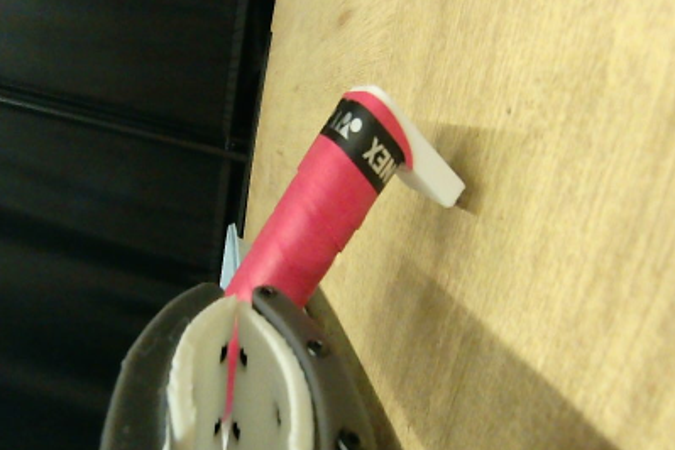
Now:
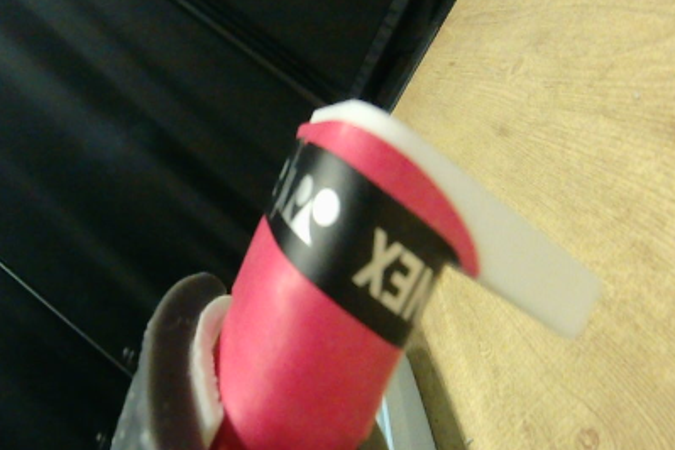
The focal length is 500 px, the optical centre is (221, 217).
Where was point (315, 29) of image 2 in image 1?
[179, 86]
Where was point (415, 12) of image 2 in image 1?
[249, 53]
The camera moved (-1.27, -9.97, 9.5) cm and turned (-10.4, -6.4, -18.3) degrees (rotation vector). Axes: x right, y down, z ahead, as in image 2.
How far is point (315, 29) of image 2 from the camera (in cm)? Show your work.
Same point in image 1: (179, 86)
Lens distortion: small
Without the rotation = (179, 86) rotated by (10.4, 6.4, 18.3) degrees = (295, -14)
Shift in y = -14 - 29 = -43 px
Pixels from centre = -14 - 217 = -231 px
Depth = (focal length · move down - pixels from centre · move ahead) / shift = (500 · (-9.97) - (-231) · 9.5) / (-43) = (-4985 - (-2194.5)) / (-43) = -2790.5 / (-43) = 64.9 cm
